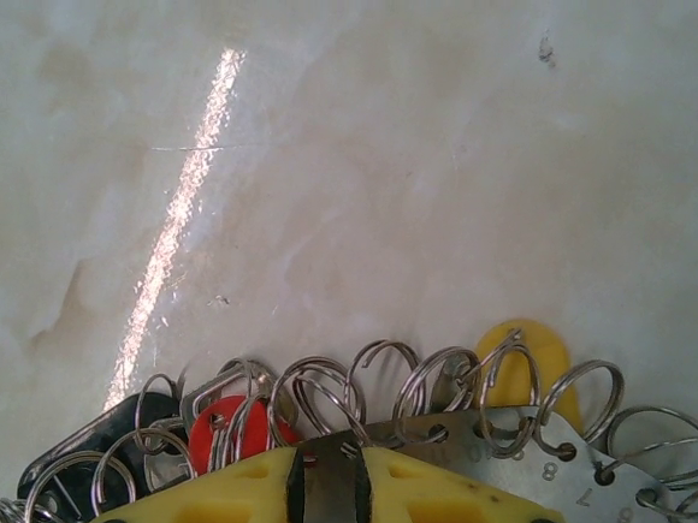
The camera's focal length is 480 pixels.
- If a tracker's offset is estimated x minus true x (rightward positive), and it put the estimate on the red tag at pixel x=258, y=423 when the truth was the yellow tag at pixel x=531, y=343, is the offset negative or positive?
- negative
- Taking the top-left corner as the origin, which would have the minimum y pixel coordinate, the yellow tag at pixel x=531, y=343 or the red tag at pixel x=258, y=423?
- the yellow tag
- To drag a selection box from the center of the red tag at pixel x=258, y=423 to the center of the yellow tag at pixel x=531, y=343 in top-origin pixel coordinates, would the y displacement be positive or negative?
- negative
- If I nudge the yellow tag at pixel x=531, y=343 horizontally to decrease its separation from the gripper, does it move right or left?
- left
